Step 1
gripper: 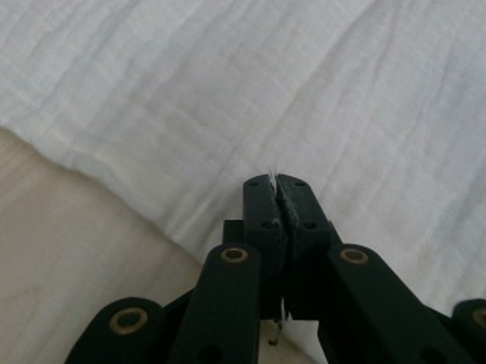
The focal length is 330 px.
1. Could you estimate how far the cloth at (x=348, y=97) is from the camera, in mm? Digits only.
128
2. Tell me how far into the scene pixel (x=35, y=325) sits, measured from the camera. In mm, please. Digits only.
102
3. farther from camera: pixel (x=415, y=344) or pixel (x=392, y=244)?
pixel (x=392, y=244)
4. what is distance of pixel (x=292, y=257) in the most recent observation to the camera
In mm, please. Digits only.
77
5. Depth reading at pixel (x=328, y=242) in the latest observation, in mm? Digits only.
76
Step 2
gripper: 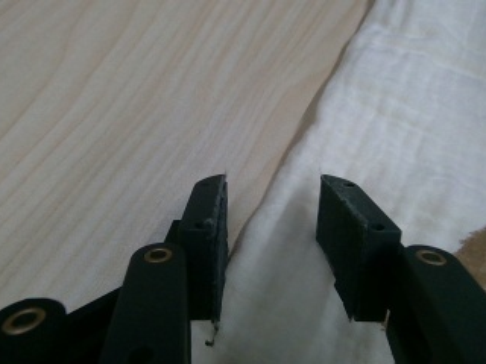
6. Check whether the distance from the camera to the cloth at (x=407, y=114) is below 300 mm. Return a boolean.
true
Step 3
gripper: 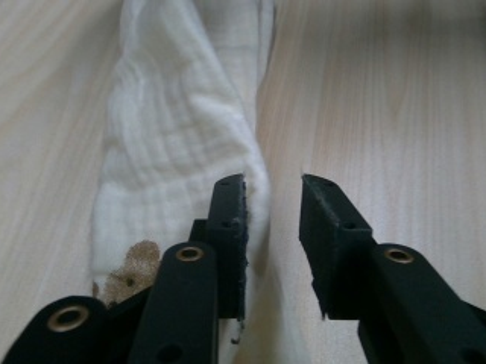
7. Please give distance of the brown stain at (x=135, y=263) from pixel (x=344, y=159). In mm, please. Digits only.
106
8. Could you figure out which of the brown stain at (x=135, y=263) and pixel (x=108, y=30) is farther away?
pixel (x=108, y=30)
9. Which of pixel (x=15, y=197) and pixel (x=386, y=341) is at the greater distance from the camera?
pixel (x=15, y=197)
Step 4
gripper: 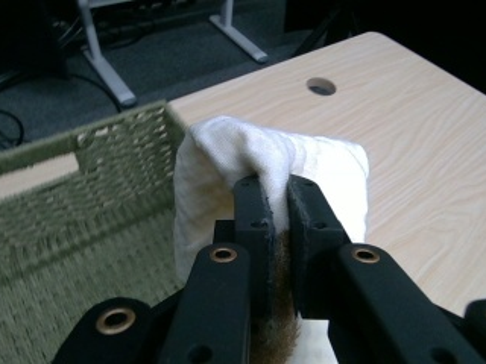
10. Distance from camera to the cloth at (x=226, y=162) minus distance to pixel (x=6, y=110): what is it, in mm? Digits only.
-1215
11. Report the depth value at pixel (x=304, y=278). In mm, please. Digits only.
80
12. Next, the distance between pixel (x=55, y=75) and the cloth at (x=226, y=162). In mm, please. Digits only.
1450
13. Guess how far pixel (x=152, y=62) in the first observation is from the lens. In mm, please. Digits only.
128
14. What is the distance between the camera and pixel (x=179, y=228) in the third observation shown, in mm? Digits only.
100
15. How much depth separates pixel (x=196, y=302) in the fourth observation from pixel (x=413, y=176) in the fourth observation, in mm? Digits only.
377
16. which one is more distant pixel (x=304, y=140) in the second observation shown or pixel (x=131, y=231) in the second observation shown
pixel (x=304, y=140) in the second observation shown
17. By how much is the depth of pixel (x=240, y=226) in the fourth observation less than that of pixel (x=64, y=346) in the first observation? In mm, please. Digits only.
22
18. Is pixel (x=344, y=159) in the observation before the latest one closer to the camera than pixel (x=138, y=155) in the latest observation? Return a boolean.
true
